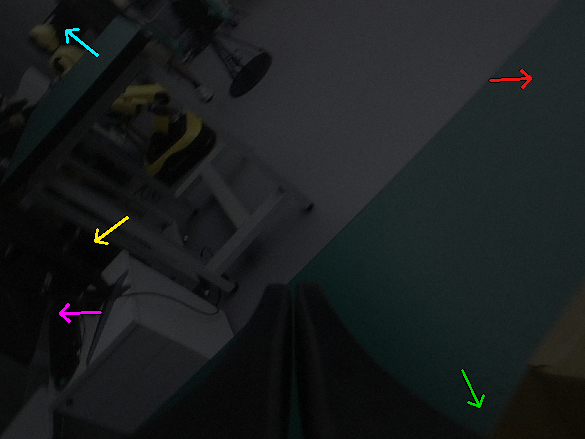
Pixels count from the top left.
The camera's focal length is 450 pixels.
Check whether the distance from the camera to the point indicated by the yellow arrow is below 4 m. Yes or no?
Yes.
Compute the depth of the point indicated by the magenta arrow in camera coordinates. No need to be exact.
1.8 m.
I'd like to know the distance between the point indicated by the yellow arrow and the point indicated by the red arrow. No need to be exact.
2.2 m.
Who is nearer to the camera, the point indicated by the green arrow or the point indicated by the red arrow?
The point indicated by the green arrow.
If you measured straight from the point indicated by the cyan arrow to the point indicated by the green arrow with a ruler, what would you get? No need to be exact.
3.1 m.
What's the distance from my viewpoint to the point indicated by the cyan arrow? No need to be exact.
2.8 m.
